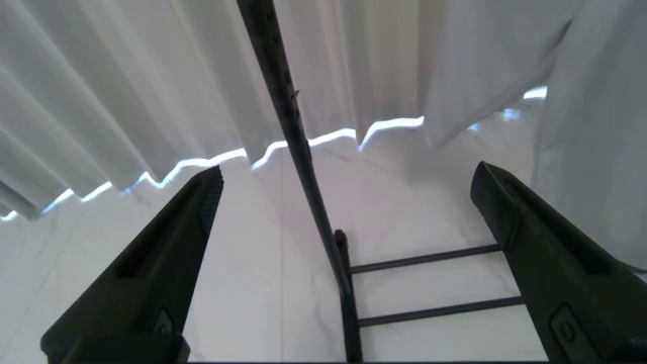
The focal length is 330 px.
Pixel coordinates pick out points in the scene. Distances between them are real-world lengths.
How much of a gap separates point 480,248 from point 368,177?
16.06 inches

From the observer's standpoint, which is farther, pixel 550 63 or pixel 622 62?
pixel 550 63

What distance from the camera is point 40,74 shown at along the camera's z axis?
95.4 centimetres

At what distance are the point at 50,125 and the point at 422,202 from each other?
1.244m

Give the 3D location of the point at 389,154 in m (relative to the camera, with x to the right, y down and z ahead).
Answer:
(0.244, -0.105, 1.172)

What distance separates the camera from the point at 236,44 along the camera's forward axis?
1.011 m

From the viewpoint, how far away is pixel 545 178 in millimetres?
535

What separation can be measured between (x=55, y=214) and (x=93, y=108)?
1.730 ft

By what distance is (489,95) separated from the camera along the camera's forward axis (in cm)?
57.6

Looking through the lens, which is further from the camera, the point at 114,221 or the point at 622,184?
the point at 114,221

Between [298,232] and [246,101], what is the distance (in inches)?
19.05

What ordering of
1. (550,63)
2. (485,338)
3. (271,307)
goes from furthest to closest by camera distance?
(271,307), (485,338), (550,63)

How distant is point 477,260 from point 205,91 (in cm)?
96.3

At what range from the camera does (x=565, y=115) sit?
45.2 centimetres

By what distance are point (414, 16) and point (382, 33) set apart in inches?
4.13

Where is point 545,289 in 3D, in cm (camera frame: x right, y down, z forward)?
(8.6, 4.1, 12.6)

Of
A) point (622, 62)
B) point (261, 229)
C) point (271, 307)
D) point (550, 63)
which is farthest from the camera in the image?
point (261, 229)

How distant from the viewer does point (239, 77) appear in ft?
3.520

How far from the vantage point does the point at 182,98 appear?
1.100 metres

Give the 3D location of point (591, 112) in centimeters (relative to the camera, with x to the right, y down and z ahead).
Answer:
(35.1, -9.2, 42.3)

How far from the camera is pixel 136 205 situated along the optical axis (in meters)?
1.224

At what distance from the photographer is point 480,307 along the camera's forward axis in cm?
76.9

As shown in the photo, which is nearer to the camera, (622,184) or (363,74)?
(622,184)
